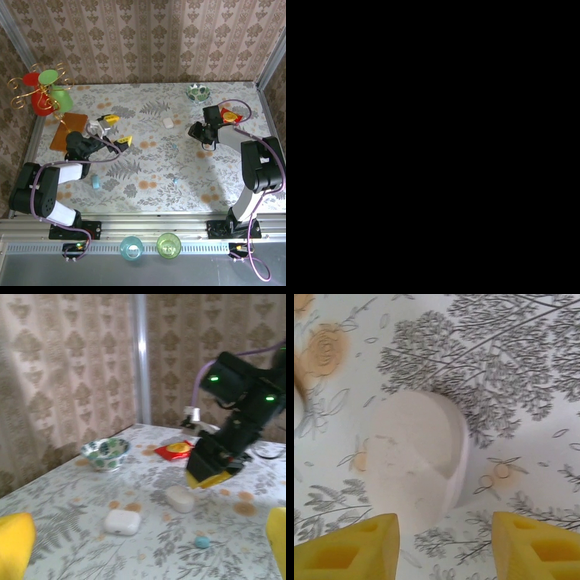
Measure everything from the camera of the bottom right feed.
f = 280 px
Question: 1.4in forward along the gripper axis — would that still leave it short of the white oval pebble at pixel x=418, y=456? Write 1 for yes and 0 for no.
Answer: 0

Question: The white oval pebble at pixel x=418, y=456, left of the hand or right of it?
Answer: left

